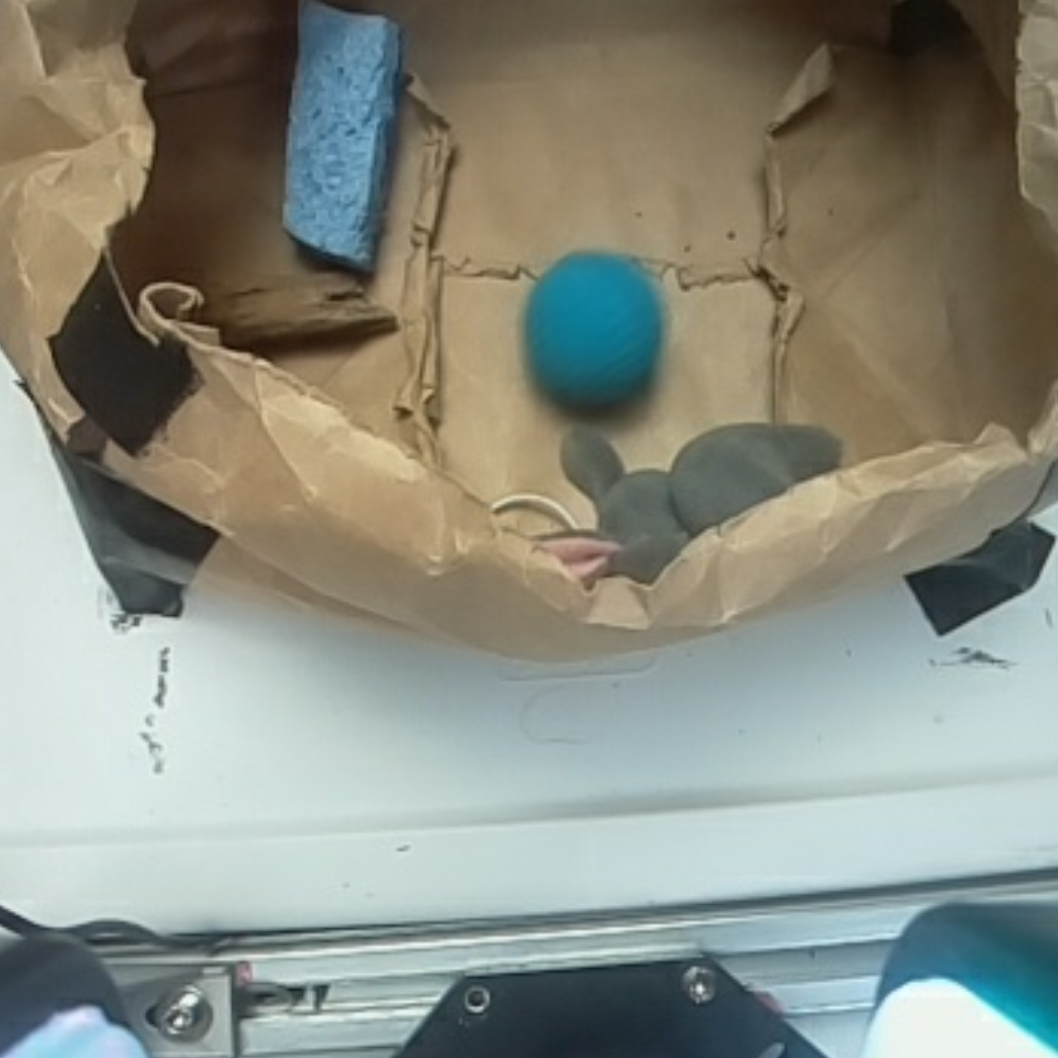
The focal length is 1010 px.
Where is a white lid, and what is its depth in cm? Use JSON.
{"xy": [463, 758], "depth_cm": 29.1}
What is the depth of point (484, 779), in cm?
29.0
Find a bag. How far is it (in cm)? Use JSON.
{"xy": [342, 512], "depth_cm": 17.3}
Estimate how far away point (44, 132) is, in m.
0.202
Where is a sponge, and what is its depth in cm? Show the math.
Pixel: (345, 132)
Endpoints: (328, 262), (355, 14)
Apparent size = √((355 - 328)² + (262 - 14)²) = 249 px
Actual size ≈ 6.7 cm
Depth = focal length × actual size / apparent size = 1010 × 6.7 / 249 = 27.2 cm
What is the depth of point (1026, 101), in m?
0.200
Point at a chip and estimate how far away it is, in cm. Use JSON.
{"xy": [281, 302], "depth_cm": 28.5}
